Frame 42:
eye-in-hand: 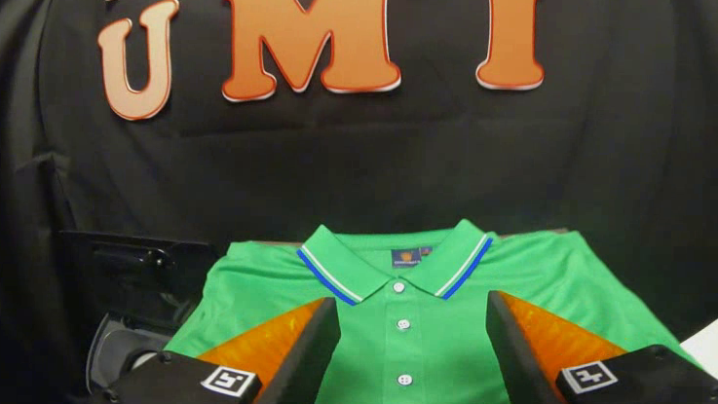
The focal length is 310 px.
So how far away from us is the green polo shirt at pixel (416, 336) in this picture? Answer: 0.192 m
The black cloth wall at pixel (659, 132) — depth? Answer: 0.560 m
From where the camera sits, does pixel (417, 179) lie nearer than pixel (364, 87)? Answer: no
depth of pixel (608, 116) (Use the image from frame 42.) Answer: 0.565 m
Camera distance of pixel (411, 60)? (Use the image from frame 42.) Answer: 0.556 m
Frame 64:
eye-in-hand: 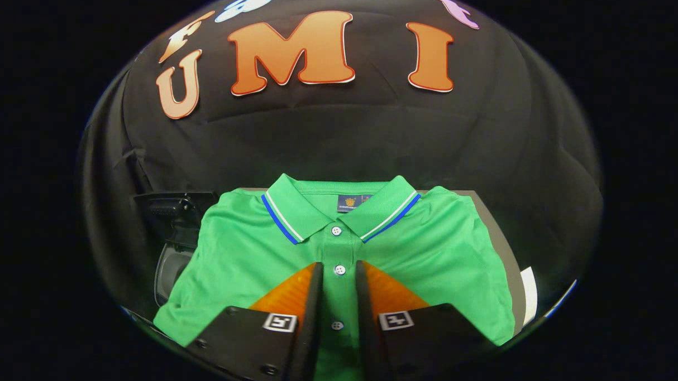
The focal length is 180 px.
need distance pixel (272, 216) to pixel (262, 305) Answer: 0.116 m
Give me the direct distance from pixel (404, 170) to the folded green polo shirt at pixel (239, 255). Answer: 0.649 m
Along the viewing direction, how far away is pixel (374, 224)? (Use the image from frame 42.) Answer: 0.774 m
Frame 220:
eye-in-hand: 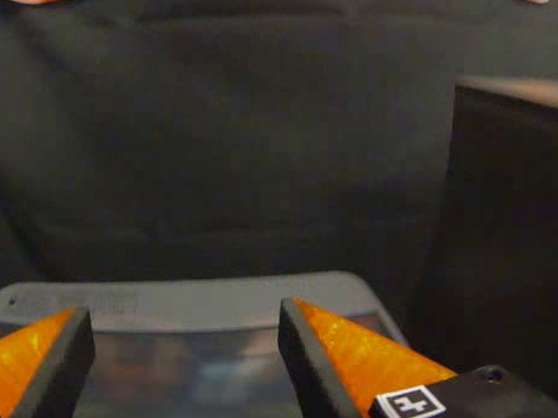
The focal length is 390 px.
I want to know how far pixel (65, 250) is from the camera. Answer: 0.705 m
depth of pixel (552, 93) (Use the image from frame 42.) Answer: 0.561 m
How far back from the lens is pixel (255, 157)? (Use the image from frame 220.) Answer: 0.656 m
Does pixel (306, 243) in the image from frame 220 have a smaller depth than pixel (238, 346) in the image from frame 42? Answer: no
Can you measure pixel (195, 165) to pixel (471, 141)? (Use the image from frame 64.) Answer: 1.209 m
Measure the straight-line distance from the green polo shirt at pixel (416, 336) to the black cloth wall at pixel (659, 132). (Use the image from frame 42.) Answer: 0.946 m
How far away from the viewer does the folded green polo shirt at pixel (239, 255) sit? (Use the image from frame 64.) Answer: 0.144 m
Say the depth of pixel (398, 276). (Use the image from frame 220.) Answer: 0.836 m
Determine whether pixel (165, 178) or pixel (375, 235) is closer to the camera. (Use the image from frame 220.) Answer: pixel (165, 178)
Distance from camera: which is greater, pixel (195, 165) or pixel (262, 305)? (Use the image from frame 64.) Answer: pixel (195, 165)
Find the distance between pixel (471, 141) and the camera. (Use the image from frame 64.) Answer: 0.539 m
